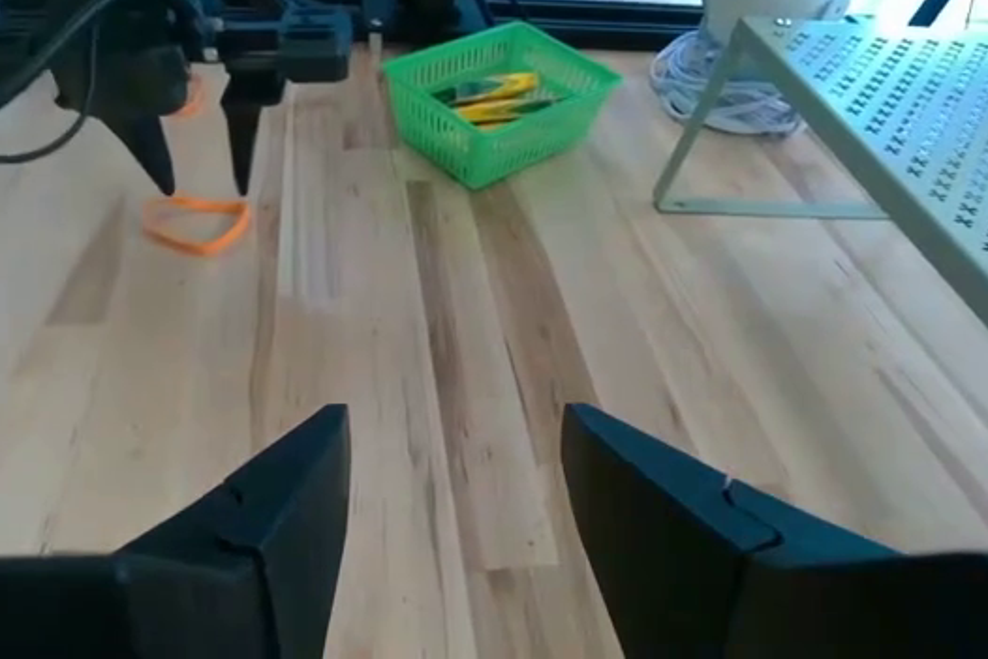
Along the gripper's axis, how far is the green basket seen at <479, 154> ahead of the jaws in centimetres? -> 33.2
lateral/vertical alignment correction for the green basket seen at <479, 154>
Report lengths in centimetres. Use signs: + is right and up. -> 3.7, 1.6
